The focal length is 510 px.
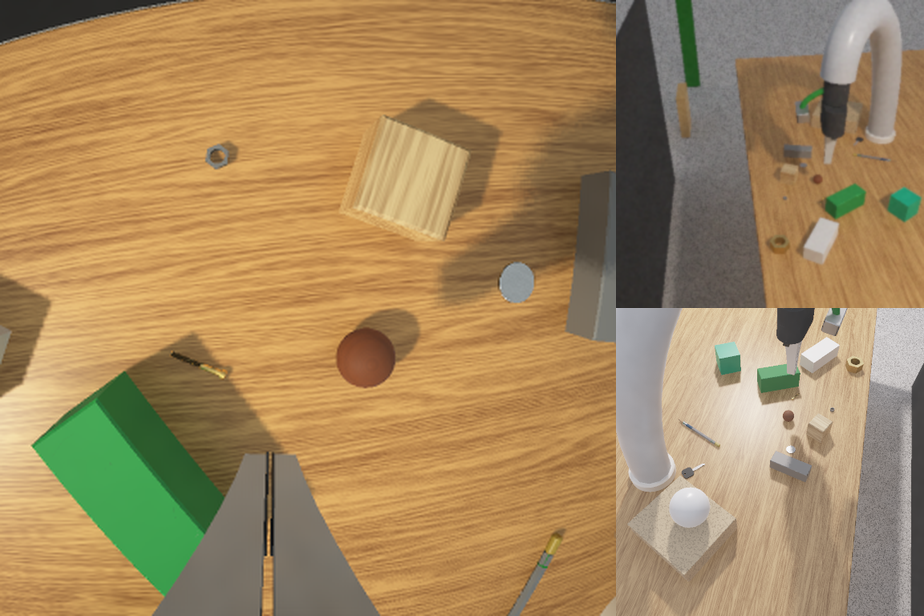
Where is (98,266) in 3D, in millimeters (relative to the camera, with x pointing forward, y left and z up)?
(221, 96, 19)

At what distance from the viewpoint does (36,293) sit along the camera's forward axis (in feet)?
0.720

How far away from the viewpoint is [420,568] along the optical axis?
0.257 meters

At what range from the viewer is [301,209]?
0.226 metres

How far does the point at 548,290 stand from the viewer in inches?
9.54

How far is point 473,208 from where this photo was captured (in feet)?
0.765

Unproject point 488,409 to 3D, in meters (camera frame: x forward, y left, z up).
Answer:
(0.247, -0.092, -0.051)

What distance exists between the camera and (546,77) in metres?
0.228

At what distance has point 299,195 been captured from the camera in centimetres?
22.5

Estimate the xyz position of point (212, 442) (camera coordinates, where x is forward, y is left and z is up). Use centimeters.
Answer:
(23.6, 4.5, -6.4)

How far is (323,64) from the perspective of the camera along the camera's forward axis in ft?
0.716

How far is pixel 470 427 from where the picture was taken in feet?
0.812
